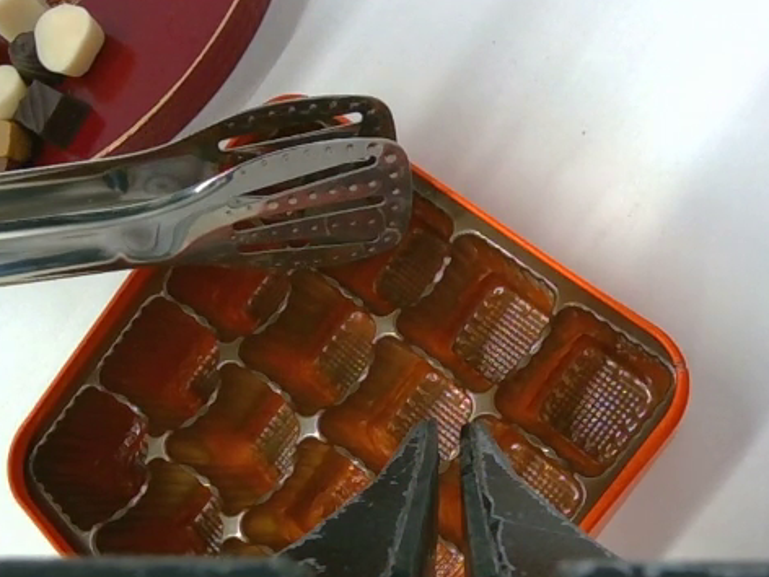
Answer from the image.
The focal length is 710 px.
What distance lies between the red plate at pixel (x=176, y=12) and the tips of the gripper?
30.1 cm
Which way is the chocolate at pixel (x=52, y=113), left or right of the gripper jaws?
left
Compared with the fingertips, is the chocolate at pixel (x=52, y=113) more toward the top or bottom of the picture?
top
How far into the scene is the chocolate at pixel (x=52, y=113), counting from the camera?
33.7 cm
